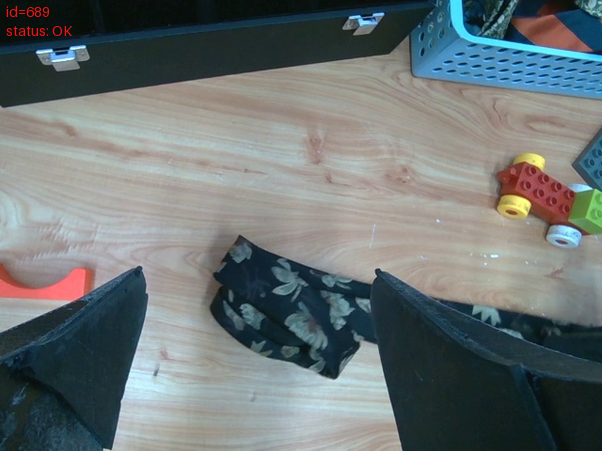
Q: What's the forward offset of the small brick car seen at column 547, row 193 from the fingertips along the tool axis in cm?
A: about 19.1 centimetres
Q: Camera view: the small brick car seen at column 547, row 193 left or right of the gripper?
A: right
